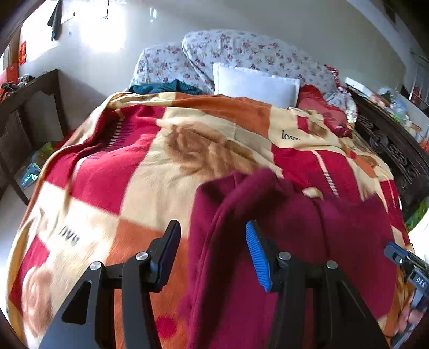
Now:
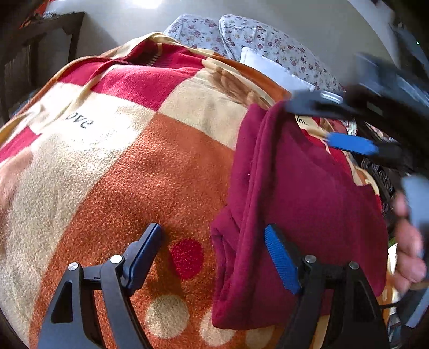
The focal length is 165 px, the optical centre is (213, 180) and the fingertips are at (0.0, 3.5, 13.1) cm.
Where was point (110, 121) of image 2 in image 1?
[90, 234]
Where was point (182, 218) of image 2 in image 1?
[156, 302]
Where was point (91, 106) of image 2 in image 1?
[73, 218]
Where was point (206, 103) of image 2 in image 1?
[157, 195]
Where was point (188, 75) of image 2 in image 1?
[143, 153]
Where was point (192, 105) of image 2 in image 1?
[146, 202]
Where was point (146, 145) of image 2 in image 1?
[119, 253]
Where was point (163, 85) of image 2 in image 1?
[119, 182]
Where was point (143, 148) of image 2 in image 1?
[117, 256]
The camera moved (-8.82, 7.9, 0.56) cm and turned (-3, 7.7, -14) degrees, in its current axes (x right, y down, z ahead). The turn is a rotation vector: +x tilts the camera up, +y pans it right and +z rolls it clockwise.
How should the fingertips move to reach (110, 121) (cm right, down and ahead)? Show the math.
Same point in image 1: (90, 234)
Lens distortion: too large to triangulate
Depth by eye ≈ 13.7 cm
Right of the camera ≈ -10.5 cm
Down from the camera ≈ -6.1 cm
From the fingertips = (right, down, depth) - fingertips = (-10.5, -6.1, 13.7) - (0.0, 3.5, 13.1) = (-10.5, -9.6, 0.6) cm
Is that point where the fingertips would close? no
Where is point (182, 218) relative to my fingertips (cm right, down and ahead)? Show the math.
Same point in image 1: (156, 302)
Lens distortion: too large to triangulate
Depth by eye ≈ 12.8 cm
Right of the camera = (x - centre x) · depth / focal length = (182 - 213) · 12.8 / 165 = -2.4 cm
Down from the camera = (y - centre y) · depth / focal length = (218 - 180) · 12.8 / 165 = 2.9 cm
From the fingertips = (right, down, depth) - fingertips = (-2.4, 2.9, 12.8) - (0.0, 3.5, 13.1) = (-2.4, -0.6, -0.3) cm
Is that point where the fingertips would close? maybe
